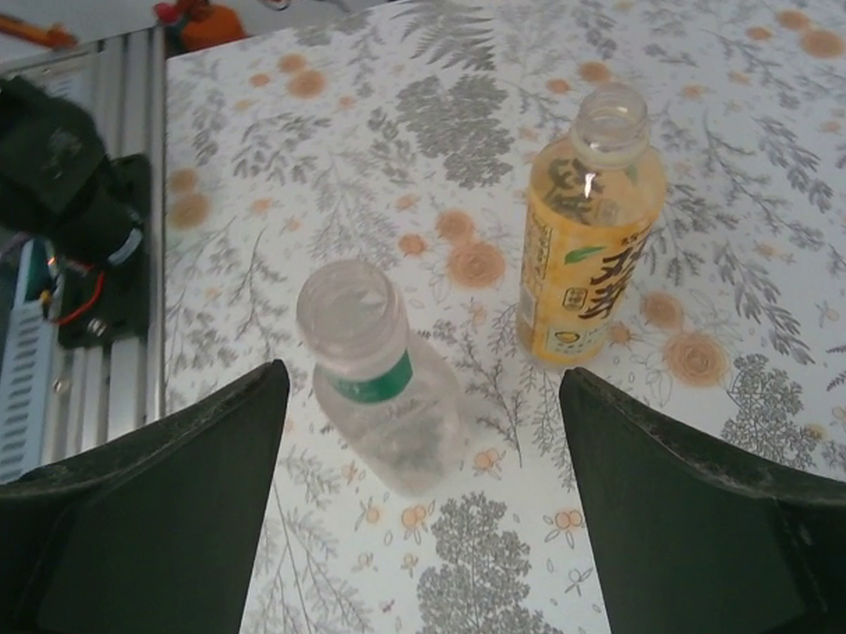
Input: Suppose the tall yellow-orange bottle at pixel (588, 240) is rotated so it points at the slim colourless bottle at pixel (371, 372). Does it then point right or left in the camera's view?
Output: left
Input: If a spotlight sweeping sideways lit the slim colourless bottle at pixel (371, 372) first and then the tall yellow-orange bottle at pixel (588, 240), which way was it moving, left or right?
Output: right
